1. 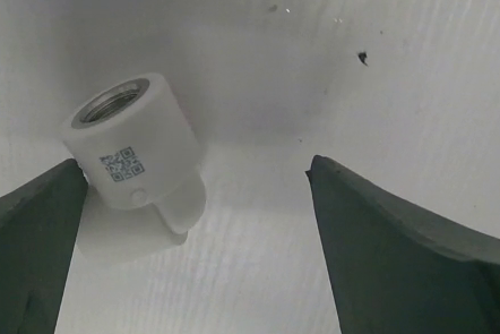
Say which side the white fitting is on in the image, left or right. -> left
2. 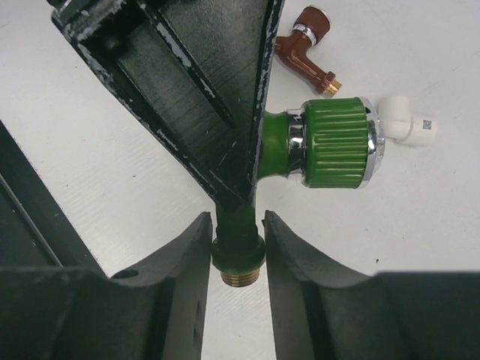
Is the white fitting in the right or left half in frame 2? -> right
